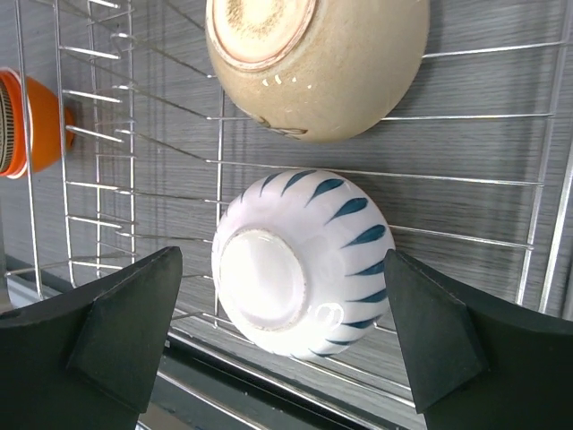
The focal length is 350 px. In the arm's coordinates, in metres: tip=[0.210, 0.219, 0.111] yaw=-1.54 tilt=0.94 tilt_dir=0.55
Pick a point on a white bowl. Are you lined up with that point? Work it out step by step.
White bowl: at (303, 241)
Spot straight below the gripper: (301, 250)
Error right in the image ≈ 0.000 m
Error up in the image ≈ 0.004 m
Image right, in the arm's axes = (cos(yaw), sin(yaw)) = (cos(-1.54), sin(-1.54)) = (0.031, -1.000)
Image up, in the arm's axes = (-sin(yaw), cos(yaw)) = (1.000, 0.031)
Move = error right × image right + error up × image up = 0.000 × (0.031, -1.000) + 0.004 × (1.000, 0.031) = (0.004, 0.000) m
New position = tip + move = (0.210, 0.219) + (0.004, 0.000) = (0.214, 0.219) m
Length of the move = √(0.004² + 0.000²) = 0.004 m
Lined up (within 0.02 m)? 0.004 < 0.02, so yes
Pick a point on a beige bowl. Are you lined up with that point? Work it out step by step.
Beige bowl: at (317, 69)
Spot straight below the gripper: (301, 250)
Error right in the image ≈ 0.010 m
Error up in the image ≈ 0.078 m
Image right, in the arm's axes = (cos(yaw), sin(yaw)) = (cos(-1.54), sin(-1.54)) = (0.031, -1.000)
Image up, in the arm's axes = (-sin(yaw), cos(yaw)) = (1.000, 0.031)
Move = error right × image right + error up × image up = 0.010 × (0.031, -1.000) + 0.078 × (1.000, 0.031) = (0.078, -0.008) m
New position = tip + move = (0.210, 0.219) + (0.078, -0.008) = (0.288, 0.211) m
Length of the move = √(0.078² + (-0.008)²) = 0.078 m
Lined up (within 0.02 m)? 0.078 ≥ 0.02, so no
